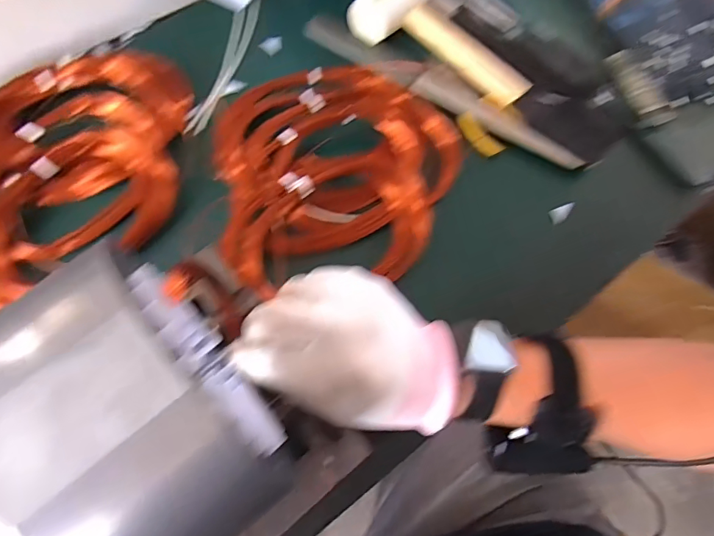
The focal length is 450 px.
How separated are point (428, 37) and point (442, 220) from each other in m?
0.169

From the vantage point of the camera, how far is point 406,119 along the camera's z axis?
1.297ft

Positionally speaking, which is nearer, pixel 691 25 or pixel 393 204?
pixel 393 204

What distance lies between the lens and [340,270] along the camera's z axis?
28.3 centimetres

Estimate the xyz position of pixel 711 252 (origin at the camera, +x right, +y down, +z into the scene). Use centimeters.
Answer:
(86.9, -3.5, 114.1)

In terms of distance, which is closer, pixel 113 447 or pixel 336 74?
pixel 113 447

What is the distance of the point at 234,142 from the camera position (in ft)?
1.326

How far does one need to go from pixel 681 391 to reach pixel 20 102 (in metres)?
0.583

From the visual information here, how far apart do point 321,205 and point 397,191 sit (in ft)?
0.215

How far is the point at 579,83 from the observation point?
0.425 meters

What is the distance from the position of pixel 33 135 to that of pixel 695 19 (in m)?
0.595

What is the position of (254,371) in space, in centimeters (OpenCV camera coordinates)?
(-6.0, 6.0, 25.5)

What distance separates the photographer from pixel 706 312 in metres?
0.742

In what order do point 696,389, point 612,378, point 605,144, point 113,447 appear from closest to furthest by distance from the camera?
point 113,447, point 696,389, point 612,378, point 605,144

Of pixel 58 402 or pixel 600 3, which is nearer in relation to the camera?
pixel 58 402

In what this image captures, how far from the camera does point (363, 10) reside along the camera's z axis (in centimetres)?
42.8

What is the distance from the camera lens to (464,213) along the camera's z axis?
463 millimetres

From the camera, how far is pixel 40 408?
0.490ft

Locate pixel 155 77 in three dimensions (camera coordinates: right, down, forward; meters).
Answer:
(-0.178, -0.167, 0.399)

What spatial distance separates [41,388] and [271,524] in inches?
7.74

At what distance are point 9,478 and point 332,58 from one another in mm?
418

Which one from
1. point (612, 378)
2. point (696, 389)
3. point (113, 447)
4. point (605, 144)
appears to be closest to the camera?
point (113, 447)

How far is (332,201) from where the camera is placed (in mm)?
389
